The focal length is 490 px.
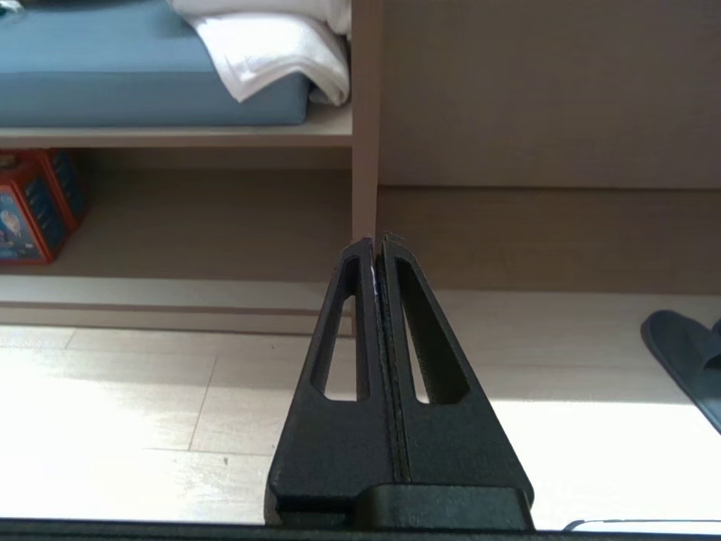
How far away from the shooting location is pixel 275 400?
85.3cm

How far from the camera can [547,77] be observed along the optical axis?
3.714 feet

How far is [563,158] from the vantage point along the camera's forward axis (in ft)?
4.128

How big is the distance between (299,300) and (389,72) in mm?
579

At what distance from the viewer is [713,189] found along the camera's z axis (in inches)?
51.03

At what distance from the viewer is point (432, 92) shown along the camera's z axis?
3.810 ft

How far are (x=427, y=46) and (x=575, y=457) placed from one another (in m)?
0.870

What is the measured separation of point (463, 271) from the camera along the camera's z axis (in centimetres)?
109.0

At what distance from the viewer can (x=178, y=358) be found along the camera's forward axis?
0.914m

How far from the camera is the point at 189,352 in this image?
0.926 metres

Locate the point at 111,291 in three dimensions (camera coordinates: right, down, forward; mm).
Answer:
(-493, 40, 941)

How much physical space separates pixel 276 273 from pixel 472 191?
0.599m

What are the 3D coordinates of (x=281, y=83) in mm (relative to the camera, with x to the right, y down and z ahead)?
(-106, -252, 654)

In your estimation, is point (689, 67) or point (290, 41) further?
point (689, 67)

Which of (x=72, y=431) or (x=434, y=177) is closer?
(x=72, y=431)

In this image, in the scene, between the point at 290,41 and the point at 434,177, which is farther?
the point at 434,177

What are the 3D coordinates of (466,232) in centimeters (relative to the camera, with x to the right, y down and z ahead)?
(25.3, -9.1, 118.6)

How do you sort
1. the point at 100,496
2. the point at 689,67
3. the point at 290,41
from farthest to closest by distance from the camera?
the point at 689,67
the point at 100,496
the point at 290,41

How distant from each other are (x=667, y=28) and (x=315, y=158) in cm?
80.9

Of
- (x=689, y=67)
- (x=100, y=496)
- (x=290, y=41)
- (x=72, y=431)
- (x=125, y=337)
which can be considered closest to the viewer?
(x=290, y=41)

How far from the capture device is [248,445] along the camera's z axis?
0.790 metres

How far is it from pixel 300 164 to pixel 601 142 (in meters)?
0.743

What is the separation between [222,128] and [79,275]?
516mm
